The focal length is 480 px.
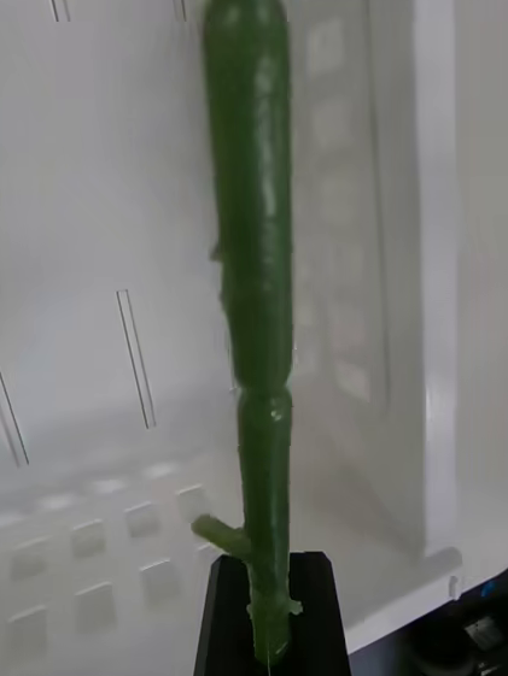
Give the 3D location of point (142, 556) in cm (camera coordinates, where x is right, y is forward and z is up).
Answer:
(-4.9, 21.0, -9.6)

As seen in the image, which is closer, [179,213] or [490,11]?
[179,213]

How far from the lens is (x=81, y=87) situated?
192 mm

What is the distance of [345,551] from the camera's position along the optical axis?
7.71 inches

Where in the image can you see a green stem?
(250, 307)

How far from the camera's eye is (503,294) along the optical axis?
12.45 inches

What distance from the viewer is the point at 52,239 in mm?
200

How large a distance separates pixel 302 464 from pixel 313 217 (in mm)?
124

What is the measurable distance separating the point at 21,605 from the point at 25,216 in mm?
160

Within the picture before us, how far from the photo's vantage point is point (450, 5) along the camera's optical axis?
13.4 cm

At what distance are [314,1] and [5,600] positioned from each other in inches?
10.28

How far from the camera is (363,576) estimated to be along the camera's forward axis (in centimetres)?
18.4

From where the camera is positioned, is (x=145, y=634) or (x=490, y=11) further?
(x=490, y=11)

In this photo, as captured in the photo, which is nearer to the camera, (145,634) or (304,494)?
(145,634)

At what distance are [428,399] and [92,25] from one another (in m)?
0.196

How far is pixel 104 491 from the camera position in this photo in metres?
0.235

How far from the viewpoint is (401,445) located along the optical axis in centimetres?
18.4

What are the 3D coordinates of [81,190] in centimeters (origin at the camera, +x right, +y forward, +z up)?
(-7.3, 20.0, 6.2)
